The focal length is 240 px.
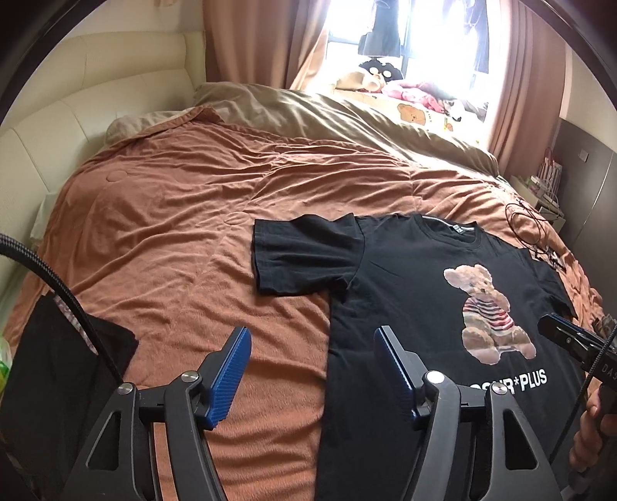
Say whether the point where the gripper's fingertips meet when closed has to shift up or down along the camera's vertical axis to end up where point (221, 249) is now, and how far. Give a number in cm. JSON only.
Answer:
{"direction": "up", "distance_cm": 6.6}

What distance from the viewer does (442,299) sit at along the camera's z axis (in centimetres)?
33.4

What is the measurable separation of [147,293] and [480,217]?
2.581 ft

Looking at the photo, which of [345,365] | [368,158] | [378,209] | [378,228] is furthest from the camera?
[368,158]

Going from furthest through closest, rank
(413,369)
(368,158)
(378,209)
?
(368,158) > (378,209) > (413,369)

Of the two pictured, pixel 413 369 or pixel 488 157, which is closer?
pixel 413 369

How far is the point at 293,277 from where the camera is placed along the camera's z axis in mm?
345

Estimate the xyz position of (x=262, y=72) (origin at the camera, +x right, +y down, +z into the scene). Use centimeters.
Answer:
(-26.9, -110.8, 98.6)

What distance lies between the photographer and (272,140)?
0.70m

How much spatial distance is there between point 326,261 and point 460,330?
0.23m

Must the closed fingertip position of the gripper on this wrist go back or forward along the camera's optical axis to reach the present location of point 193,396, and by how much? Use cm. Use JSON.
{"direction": "back", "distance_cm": 6.1}

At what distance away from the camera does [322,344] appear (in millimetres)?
275

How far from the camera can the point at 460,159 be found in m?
0.83

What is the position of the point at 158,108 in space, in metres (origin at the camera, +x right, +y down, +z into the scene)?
(-0.662, -0.703, 0.704)

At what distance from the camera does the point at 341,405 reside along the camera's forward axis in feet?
0.71

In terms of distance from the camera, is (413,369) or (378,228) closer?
(413,369)

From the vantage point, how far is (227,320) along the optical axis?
0.938 feet

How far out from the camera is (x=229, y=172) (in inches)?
21.84

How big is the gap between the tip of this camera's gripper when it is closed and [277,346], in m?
0.15

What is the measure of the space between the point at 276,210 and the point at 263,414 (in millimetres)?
382

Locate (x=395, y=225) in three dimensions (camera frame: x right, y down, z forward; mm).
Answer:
(179, -91, 470)

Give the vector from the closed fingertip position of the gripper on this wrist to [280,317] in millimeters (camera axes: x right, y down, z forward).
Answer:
(-37, 28, 169)

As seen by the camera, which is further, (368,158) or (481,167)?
(481,167)

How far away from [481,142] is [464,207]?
1137 millimetres

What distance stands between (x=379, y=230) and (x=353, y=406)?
1.096 ft

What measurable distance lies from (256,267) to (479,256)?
46.2 centimetres

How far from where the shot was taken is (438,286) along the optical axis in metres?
0.35
